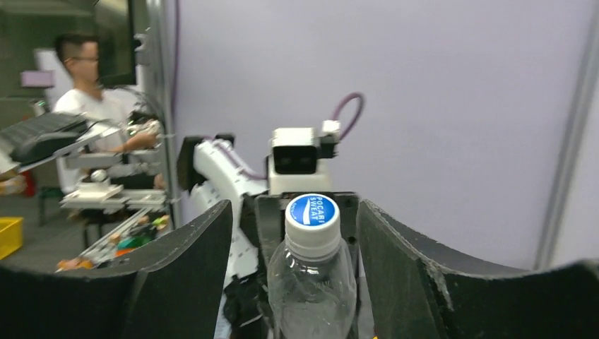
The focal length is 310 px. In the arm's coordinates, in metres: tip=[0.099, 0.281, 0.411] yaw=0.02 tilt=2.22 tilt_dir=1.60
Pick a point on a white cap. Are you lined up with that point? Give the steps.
White cap: at (313, 224)
Spot straight below the gripper: (294, 231)
Offset right in the picture: about 0.010 m
Offset up in the picture: about 0.001 m
Picture right, in the arm's axes = (cos(yaw), sin(yaw)) = (cos(0.02), sin(0.02)) = (1.000, 0.020)
Picture up, in the arm's axes = (-sin(yaw), cos(yaw)) = (-0.020, 1.000)
Move = offset right * picture right + offset up * picture up = 0.010 * (1.000, 0.020) + 0.001 * (-0.020, 1.000) = (0.010, 0.001) m
Goal = tip + move = (0.099, 0.281) + (0.010, 0.001) = (0.109, 0.282) m
Distance to move = sqrt(0.010^2 + 0.001^2) = 0.010 m
Lined up (within 0.02 m)? 0.010 < 0.02, so yes
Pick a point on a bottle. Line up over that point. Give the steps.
Bottle: at (311, 279)
Spot straight below the gripper: (294, 231)
Offset right in the picture: about 0.009 m
Offset up in the picture: about 0.003 m
Picture right, in the arm's axes = (cos(yaw), sin(yaw)) = (cos(0.02), sin(0.02)) = (1.000, 0.020)
Picture up, in the arm's axes = (-sin(yaw), cos(yaw)) = (-0.020, 1.000)
Move = offset right * picture right + offset up * picture up = 0.009 * (1.000, 0.020) + 0.003 * (-0.020, 1.000) = (0.009, 0.003) m
Goal = tip + move = (0.099, 0.281) + (0.009, 0.003) = (0.108, 0.284) m
Distance to move = sqrt(0.009^2 + 0.003^2) = 0.009 m
Lined up before moving (within 0.02 m)? 0.009 < 0.02, so yes
